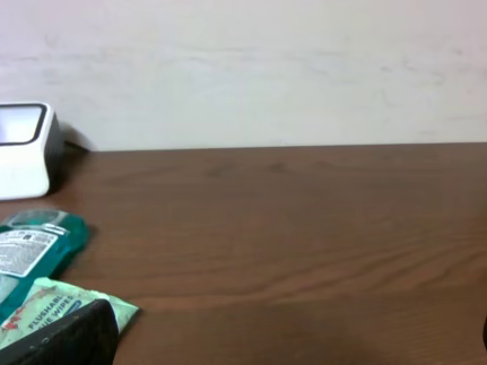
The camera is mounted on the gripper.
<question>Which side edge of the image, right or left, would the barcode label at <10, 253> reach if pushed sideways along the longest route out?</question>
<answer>right</answer>
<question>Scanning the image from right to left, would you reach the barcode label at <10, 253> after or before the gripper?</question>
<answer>after</answer>
